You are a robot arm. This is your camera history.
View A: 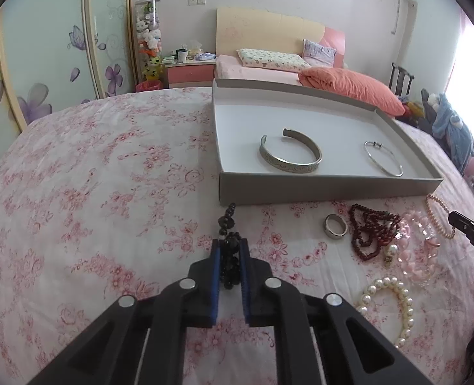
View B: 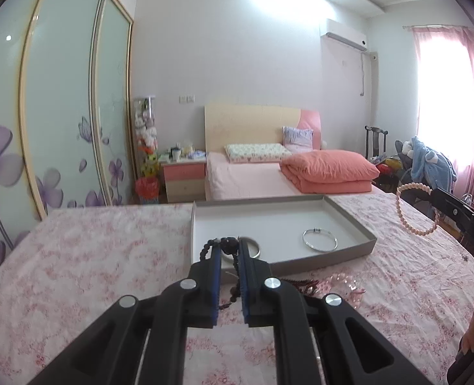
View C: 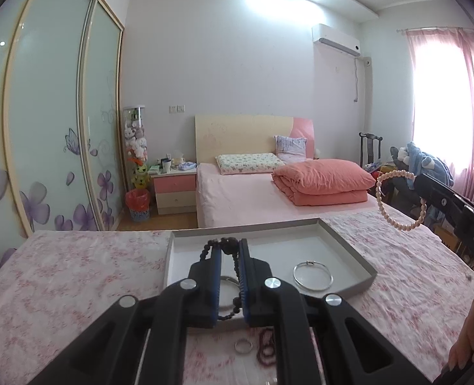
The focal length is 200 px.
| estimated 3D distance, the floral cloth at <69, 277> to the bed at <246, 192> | 128.2 centimeters. |
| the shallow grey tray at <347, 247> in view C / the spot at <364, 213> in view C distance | 26.8 centimeters. |
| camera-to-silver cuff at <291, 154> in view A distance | 19.9 centimeters. |
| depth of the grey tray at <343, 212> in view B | 39.7 centimeters. |
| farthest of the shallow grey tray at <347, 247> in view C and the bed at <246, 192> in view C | The bed. |
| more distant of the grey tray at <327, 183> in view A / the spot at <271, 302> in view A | The grey tray at <327, 183> in view A. |
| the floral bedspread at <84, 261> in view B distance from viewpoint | 26.1 centimeters. |
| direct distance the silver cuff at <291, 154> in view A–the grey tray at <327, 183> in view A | 6.7 centimeters. |
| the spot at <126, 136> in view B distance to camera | 190.2 centimeters. |
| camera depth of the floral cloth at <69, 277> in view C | 24.1 centimeters. |
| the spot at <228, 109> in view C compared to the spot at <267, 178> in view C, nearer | The spot at <267, 178> in view C. |
